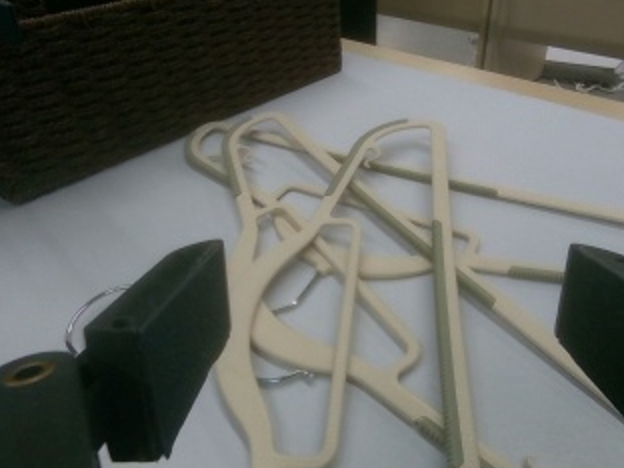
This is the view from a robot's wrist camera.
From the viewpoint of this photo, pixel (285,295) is 10 in away.
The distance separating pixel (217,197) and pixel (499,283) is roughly 9 in.
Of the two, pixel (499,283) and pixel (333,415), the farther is pixel (499,283).
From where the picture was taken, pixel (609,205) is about 11 in away.
